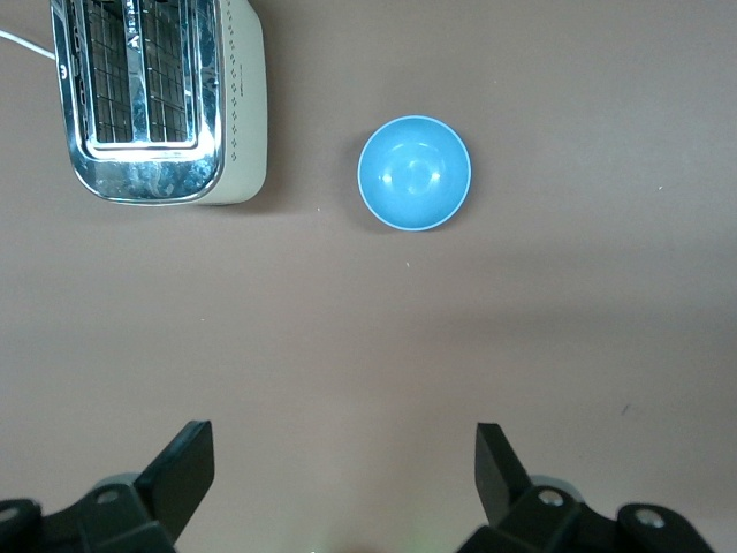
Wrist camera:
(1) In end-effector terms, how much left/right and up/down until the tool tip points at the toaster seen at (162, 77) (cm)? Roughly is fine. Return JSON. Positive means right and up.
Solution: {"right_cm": -19, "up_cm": 24}
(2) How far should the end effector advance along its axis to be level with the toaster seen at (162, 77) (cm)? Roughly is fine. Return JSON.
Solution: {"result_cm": 29}
